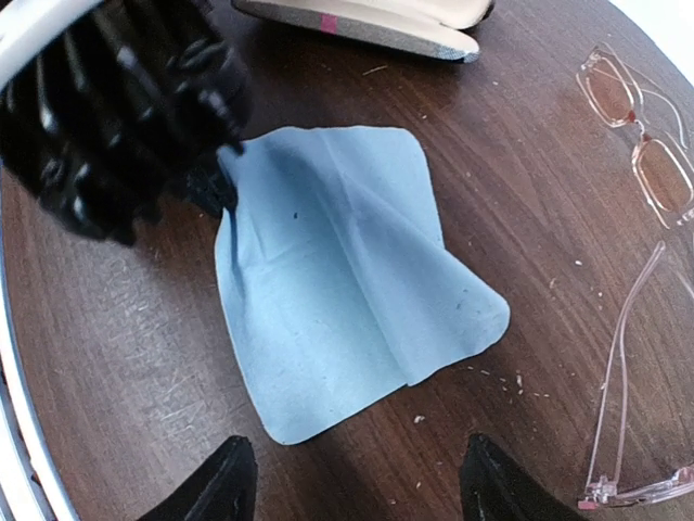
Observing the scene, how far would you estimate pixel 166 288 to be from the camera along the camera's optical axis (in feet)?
0.470

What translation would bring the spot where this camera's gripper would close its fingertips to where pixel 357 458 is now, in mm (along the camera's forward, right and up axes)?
(37, 0, -23)

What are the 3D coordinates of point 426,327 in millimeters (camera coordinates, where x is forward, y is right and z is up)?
(151, 31, -29)

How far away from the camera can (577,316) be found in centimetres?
16.3

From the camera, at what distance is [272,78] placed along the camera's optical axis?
0.193m

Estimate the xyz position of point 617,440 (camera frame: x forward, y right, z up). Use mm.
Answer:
(140, 138, -94)

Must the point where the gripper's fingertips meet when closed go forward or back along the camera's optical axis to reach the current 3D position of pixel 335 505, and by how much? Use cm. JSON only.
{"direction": "forward", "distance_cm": 2.9}

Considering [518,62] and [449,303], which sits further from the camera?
[518,62]

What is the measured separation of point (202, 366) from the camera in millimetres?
134

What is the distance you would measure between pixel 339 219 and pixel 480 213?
0.071m

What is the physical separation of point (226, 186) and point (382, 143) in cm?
8.3

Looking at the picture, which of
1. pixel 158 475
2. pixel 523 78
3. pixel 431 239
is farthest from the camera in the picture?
pixel 523 78

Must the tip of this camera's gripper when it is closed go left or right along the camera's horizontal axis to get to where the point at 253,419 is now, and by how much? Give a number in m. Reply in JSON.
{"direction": "left", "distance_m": 0.040}

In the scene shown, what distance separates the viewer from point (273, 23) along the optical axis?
214mm

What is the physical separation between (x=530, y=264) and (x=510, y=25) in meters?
0.226

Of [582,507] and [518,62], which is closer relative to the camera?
[582,507]

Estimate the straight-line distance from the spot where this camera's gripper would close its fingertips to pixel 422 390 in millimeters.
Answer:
57

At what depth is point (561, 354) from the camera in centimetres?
15.4

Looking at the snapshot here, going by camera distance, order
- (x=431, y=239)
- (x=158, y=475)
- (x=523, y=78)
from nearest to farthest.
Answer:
(x=158, y=475) → (x=431, y=239) → (x=523, y=78)

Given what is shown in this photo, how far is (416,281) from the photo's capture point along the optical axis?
6.16 inches

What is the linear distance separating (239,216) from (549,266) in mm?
154

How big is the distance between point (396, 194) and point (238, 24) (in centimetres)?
16.9

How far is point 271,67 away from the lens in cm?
19.7

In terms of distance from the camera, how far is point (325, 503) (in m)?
0.121

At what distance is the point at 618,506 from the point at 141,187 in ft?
0.767

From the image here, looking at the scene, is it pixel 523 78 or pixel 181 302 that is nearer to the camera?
pixel 181 302

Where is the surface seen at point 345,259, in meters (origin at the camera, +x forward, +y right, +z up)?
(0.158, -0.003, -0.001)
